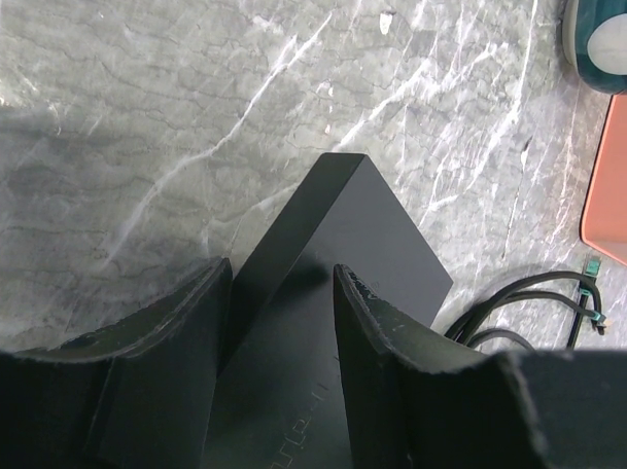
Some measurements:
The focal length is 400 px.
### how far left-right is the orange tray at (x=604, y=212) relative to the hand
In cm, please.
30.3 cm to the right

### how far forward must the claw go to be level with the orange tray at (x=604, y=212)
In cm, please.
17.8 cm

